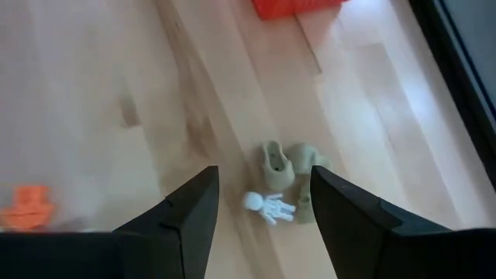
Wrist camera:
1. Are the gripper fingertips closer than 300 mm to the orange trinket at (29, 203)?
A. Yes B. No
A.
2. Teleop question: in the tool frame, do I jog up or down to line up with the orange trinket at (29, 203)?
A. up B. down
B.
